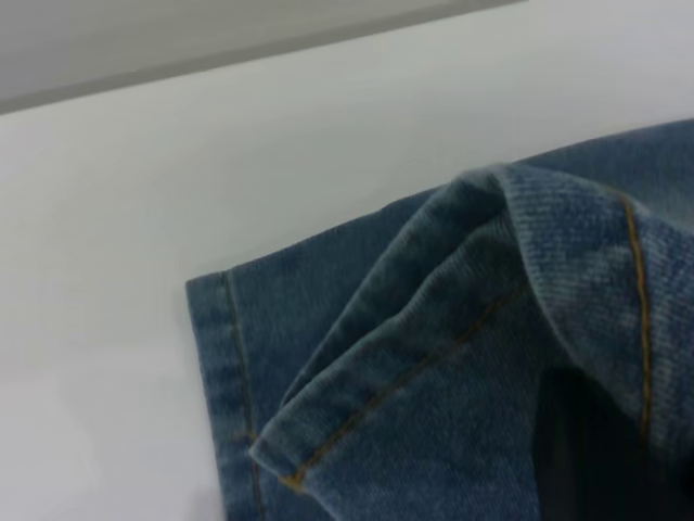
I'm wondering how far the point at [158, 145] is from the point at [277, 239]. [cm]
Looks like 6.5 centimeters.

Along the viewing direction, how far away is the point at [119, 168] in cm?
Its depth is about 27.9 centimeters.

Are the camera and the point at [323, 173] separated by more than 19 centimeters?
Yes

